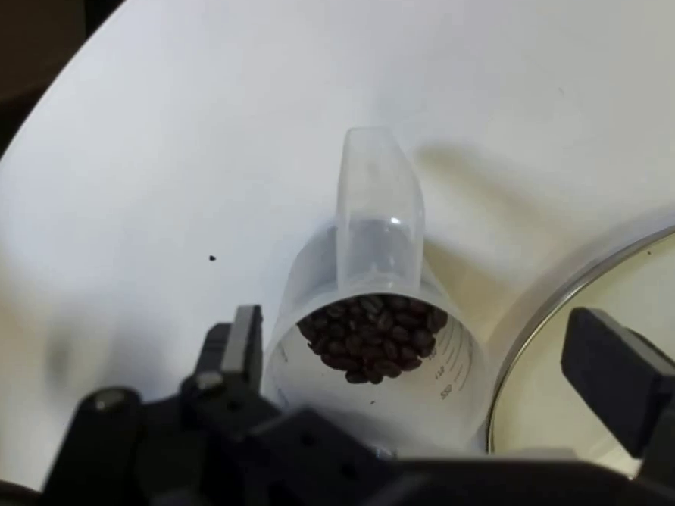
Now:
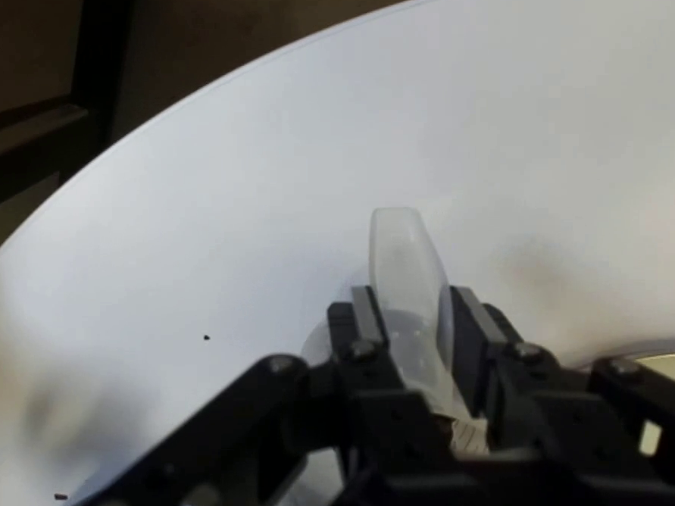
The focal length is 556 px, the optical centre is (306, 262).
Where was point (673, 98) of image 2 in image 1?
out of view
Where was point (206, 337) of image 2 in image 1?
[211, 257]
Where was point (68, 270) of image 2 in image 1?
[57, 202]
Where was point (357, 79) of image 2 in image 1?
out of view
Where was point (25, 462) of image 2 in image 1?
[55, 410]
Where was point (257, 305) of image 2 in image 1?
[258, 215]
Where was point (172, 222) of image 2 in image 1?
[152, 133]
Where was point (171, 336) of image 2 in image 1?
[174, 261]
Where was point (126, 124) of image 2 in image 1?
hidden
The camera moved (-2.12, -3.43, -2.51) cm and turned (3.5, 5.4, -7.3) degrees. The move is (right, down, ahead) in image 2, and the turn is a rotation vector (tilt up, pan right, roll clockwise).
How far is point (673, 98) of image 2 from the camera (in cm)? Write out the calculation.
Same point in image 1: out of view, so can't triangulate
Estimated depth: about 26.3 cm
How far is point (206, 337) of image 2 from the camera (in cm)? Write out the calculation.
Same point in image 1: (211, 257)
Lens distortion: small
With the camera's turn undone = (211, 257) rotated by (-3.5, -5.4, 7.3) degrees = (155, 275)
Parallax in y = 275 - 337 = -62 px
Pixels from centre = 275 - 262 = 13 px
Depth = (focal length * move down - pixels from centre * move ahead) / parallax = (556 * (-3.43) - 13 * (-2.51)) / (-62) = (-1907.08 - (-32.63)) / (-62) = -1874.45 / (-62) = 30.2 cm
